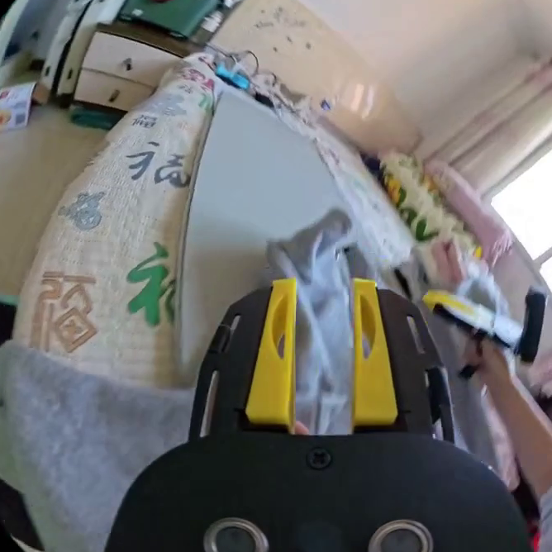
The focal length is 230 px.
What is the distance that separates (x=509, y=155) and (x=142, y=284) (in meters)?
2.490

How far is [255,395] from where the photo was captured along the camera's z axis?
0.069 m

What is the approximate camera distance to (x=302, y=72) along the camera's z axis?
1.320 meters

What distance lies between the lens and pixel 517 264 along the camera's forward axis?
1128 mm

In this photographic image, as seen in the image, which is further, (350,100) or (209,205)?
(350,100)

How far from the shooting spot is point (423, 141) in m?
1.860

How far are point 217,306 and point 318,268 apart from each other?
14.0 centimetres

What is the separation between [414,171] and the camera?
1.376 m

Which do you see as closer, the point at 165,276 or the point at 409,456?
the point at 409,456

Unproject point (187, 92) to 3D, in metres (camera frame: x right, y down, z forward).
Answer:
(-0.317, -0.577, 0.589)

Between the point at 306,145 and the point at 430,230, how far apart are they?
87.3cm

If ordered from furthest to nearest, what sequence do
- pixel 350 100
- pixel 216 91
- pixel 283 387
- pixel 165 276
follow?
pixel 350 100 → pixel 216 91 → pixel 165 276 → pixel 283 387

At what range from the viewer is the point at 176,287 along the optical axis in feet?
0.824

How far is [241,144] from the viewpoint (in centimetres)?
53.9

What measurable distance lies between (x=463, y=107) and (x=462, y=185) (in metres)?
1.207

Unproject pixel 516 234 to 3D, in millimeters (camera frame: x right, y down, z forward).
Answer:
(2044, -379, 1259)

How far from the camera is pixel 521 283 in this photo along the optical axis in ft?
3.591

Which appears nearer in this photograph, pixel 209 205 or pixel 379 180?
pixel 209 205

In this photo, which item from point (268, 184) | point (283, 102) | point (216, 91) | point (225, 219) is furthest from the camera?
point (283, 102)

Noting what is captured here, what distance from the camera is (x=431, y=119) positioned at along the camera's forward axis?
67.57 inches

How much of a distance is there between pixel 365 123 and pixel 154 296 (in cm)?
227.1

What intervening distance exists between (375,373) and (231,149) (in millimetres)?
547

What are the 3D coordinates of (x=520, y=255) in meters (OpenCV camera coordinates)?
(1.862, -0.165, 1.117)
